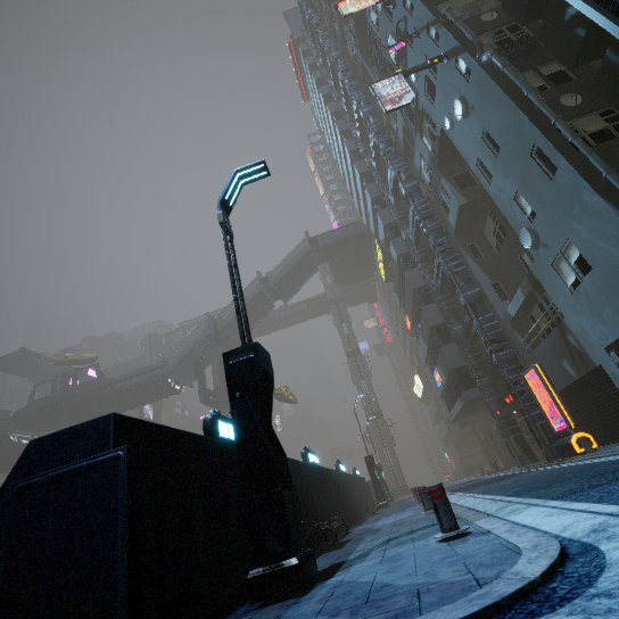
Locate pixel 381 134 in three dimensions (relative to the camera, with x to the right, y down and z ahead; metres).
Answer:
(4.92, -11.86, 24.24)

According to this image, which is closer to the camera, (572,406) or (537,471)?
(537,471)

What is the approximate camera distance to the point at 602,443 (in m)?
14.5

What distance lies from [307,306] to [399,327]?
14.9 metres

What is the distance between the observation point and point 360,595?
315 centimetres

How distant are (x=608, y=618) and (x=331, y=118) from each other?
1562 inches

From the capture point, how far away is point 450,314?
2291 cm

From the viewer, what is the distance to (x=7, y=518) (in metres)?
3.37

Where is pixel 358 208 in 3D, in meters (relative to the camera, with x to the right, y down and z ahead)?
(5.39, -10.92, 38.84)

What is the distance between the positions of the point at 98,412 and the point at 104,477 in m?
42.9

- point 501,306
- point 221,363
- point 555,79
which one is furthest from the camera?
point 221,363

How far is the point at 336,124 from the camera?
3403cm

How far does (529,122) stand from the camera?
1193 cm

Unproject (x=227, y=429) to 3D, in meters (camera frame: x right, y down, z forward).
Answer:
(-1.30, 1.89, 5.85)

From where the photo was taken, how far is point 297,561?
13.2ft

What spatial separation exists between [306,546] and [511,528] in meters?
2.40

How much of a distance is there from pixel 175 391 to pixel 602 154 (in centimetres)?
4003

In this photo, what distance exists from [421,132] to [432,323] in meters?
11.9

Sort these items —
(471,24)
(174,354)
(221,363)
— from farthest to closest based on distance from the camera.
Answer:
(221,363) → (174,354) → (471,24)

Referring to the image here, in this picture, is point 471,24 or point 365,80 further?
point 365,80

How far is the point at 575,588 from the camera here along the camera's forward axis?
1.96 meters

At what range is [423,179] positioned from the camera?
24.5 metres

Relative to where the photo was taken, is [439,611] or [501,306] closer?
[439,611]
